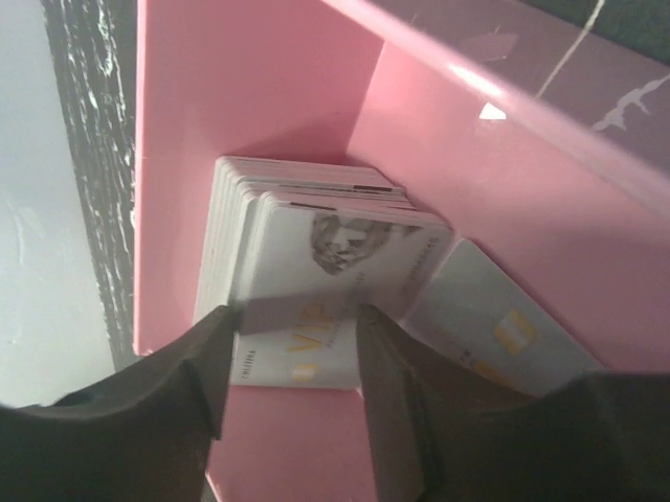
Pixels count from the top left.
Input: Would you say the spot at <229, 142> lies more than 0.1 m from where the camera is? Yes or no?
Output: yes
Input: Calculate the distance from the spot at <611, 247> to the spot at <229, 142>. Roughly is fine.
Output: Looks like 0.10 m.
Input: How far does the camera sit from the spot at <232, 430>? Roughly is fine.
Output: 0.15 m, roughly.
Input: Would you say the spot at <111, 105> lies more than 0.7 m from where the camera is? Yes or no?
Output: no
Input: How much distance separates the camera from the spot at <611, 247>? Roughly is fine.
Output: I'd estimate 0.10 m.
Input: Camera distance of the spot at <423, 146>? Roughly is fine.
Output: It's 0.14 m away.
